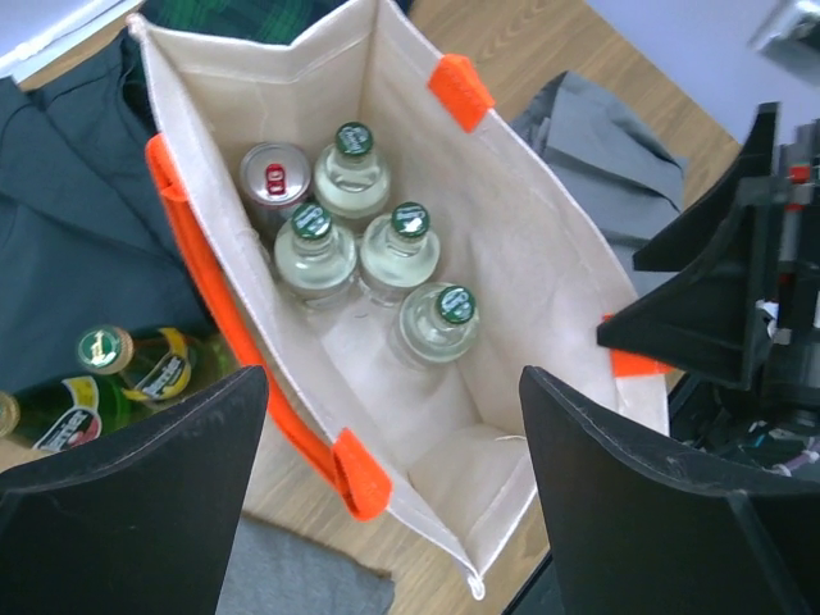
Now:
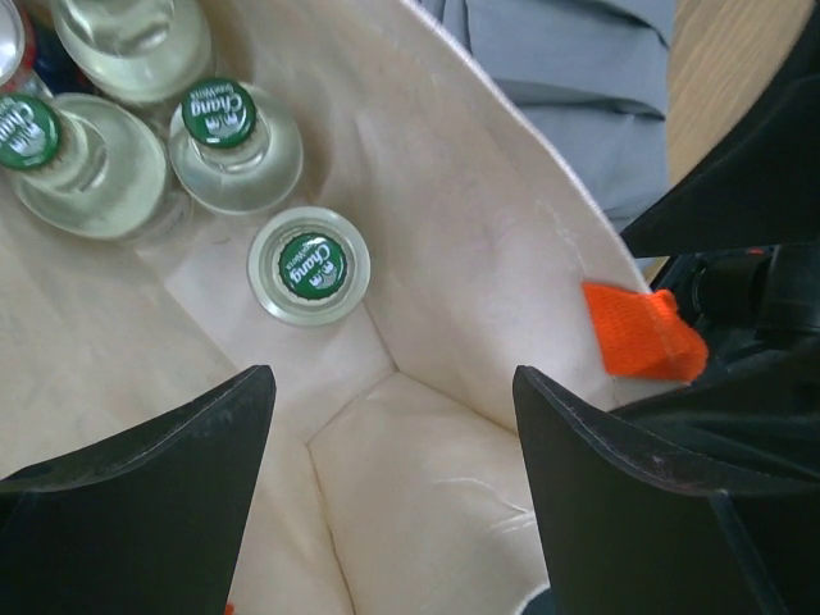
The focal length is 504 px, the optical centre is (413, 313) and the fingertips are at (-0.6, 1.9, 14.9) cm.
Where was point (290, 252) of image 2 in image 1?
[444, 294]
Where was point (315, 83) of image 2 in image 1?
[446, 215]
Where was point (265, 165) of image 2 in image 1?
[421, 255]
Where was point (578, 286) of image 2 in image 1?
[600, 319]
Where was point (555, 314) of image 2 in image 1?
[584, 342]
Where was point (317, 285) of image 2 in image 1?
[459, 314]
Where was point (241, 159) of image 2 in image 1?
[413, 247]
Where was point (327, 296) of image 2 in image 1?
[462, 323]
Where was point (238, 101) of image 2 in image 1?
[423, 214]
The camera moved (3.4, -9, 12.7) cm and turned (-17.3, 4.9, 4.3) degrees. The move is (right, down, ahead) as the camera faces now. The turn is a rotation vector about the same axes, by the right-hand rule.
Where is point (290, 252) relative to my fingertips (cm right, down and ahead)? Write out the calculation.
In image 1: (444, 294)
Lens distortion: small
With the camera's turn undone = (444, 294) rotated by (17.3, -4.9, -4.3) degrees = (394, 134)
Shift in y = 134 - 252 = -118 px
Pixels from centre = 134 - 313 = -179 px
Depth = (focal length · move down - pixels from centre · move ahead) / shift = (504 · (-9) - (-179) · 12.7) / (-118) = (-4536 - (-2273.3)) / (-118) = -2262.7 / (-118) = 19.2 cm
Right of the camera = (x - centre x) · depth / focal length = (290 - 413) · 19.2 / 504 = -4.7 cm
Down from the camera = (y - centre y) · depth / focal length = (252 - 313) · 19.2 / 504 = -2.3 cm
Offset = (right, down, depth) - fingertips = (-4.7, -2.3, 19.2) - (-0.6, 1.9, 14.9) = (-4.1, -4.2, 4.3) cm
Would the fingertips close on that exact spot? no
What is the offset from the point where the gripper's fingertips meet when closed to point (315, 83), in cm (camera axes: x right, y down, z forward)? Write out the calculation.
In image 1: (446, 215)
Lens distortion: small
With the camera's turn undone = (446, 215) rotated by (17.3, -4.9, -4.3) degrees = (389, 41)
Shift in x = 389 - 315 = 74 px
Pixels from centre = 389 - 413 = -24 px
Depth = (focal length · move right - pixels from centre · move ahead) / shift = (504 · 3.4 - (-24) · 12.7) / 74 = (1713.6 - (-304.8)) / 74 = 2018.4 / 74 = 27.3 cm
Right of the camera = (x - centre x) · depth / focal length = (315 - 413) · 27.3 / 504 = -5.3 cm
Down from the camera = (y - centre y) · depth / focal length = (83 - 313) · 27.3 / 504 = -12.5 cm
Offset = (right, down, depth) - fingertips = (-5.3, -12.5, 27.3) - (-0.6, 1.9, 14.9) = (-4.7, -14.4, 12.4) cm
Would the fingertips close on that exact spot? no
